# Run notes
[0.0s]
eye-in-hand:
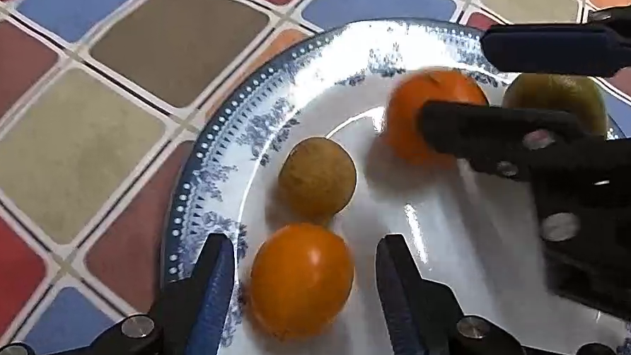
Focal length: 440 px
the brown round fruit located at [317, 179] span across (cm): 3
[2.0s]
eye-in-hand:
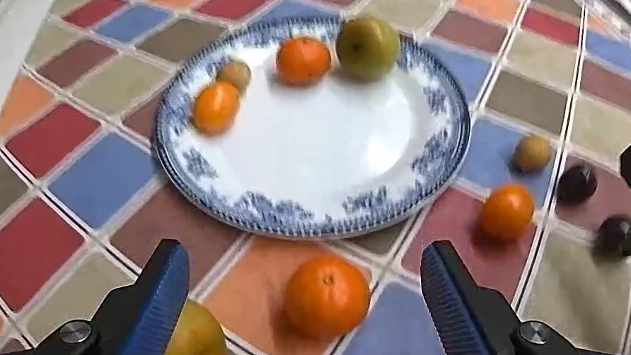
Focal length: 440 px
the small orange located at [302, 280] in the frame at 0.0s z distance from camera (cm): 12
